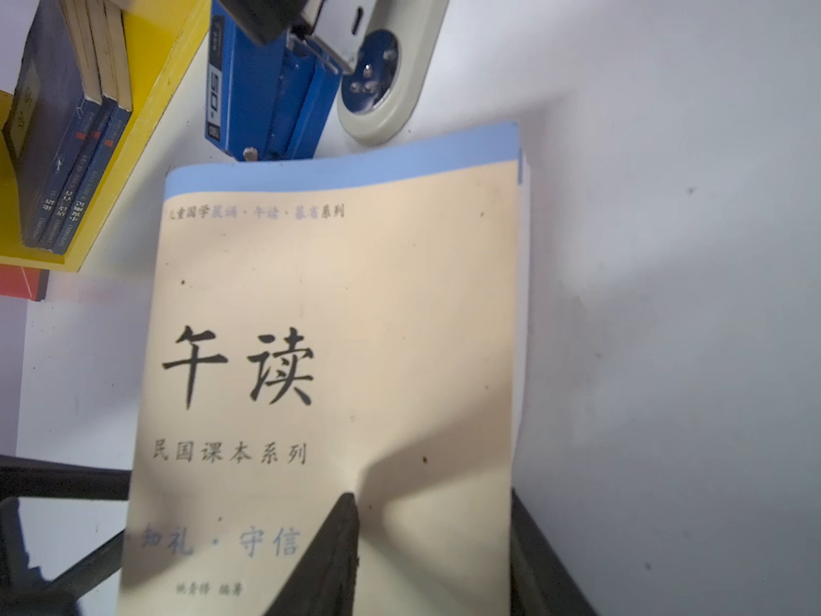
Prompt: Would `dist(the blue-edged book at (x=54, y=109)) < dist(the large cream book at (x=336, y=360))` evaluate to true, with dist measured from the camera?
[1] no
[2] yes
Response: 1

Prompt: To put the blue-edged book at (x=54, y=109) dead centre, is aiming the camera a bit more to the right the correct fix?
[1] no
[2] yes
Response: 1

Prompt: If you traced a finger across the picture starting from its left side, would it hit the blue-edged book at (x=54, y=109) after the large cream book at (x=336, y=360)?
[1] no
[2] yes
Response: 1

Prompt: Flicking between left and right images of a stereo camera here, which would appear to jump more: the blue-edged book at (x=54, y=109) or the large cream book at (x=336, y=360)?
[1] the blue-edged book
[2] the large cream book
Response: 2

